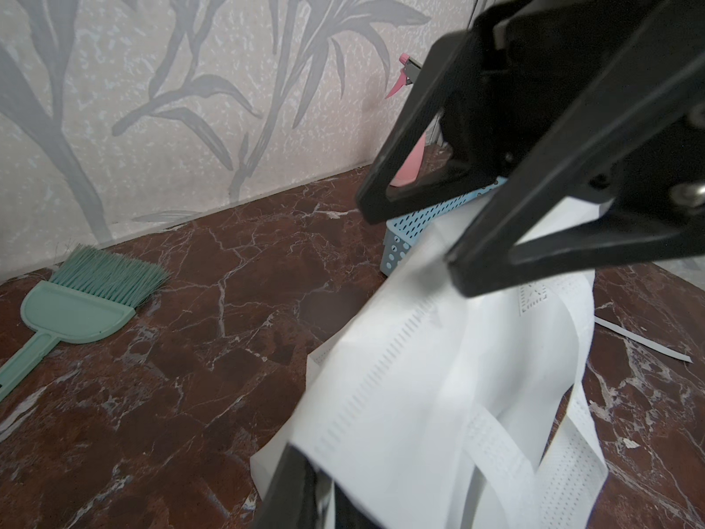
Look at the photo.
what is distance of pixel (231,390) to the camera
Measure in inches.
Maybe 11.5in.

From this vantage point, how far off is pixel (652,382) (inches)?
The camera is 15.9in from pixel (652,382).

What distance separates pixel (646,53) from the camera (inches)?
It's roughly 2.9in from the lens.

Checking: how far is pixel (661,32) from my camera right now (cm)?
It's roughly 7.2cm from the lens.

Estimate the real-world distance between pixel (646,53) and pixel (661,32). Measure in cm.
Estimated: 0.5cm.

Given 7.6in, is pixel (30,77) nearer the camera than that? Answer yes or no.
No

